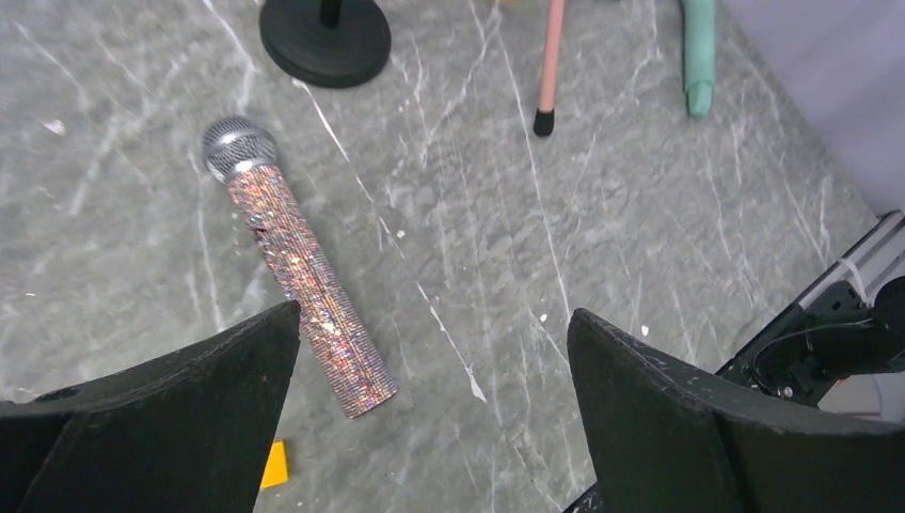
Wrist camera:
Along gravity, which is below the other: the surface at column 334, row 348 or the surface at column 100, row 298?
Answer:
the surface at column 100, row 298
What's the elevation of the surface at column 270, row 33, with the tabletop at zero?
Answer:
0.017 meters
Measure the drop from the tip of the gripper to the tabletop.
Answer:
0.212 meters
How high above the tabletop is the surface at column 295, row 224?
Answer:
0.038 meters
